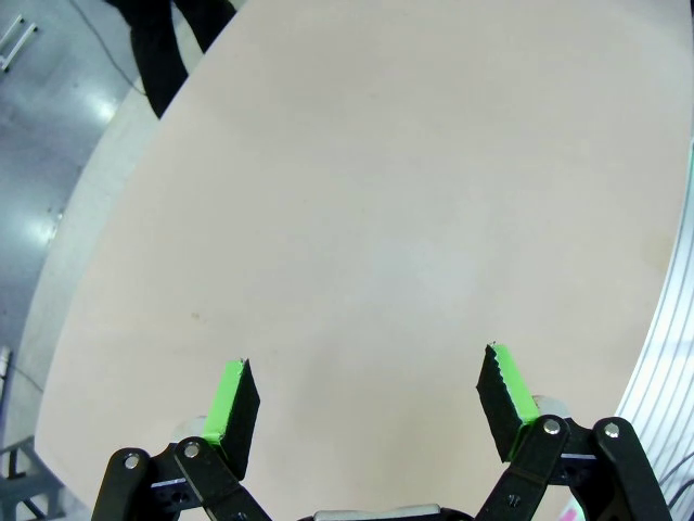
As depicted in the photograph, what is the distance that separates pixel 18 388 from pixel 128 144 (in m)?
1.355

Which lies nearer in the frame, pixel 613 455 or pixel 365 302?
pixel 613 455

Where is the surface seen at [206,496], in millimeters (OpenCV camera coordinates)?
(-32, 52, 75)

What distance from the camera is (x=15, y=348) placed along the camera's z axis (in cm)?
145.2

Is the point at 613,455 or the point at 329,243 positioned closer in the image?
the point at 613,455

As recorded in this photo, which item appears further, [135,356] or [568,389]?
[135,356]

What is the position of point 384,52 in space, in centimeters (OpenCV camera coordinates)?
(4.3, -24.4, 40.4)

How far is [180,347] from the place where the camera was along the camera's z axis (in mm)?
386

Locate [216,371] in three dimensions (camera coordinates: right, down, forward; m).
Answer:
(-0.133, 0.108, 0.377)

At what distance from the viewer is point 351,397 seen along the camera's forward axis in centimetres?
35.7

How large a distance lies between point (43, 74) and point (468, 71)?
254.9 centimetres

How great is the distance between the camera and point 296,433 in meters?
0.358

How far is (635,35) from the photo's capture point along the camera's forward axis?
1.215 ft

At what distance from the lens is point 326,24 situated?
1.378 feet

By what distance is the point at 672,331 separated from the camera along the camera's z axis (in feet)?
1.457

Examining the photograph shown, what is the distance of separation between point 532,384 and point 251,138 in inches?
15.25

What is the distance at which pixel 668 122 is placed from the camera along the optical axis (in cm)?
35.1

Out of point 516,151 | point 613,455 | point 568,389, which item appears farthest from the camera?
point 516,151

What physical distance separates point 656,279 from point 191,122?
56.0 centimetres

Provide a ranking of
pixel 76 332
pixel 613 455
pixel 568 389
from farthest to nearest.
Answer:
pixel 76 332 > pixel 568 389 > pixel 613 455

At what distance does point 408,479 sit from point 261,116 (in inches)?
16.10

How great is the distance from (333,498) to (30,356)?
6.168ft

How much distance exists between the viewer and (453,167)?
0.375 m
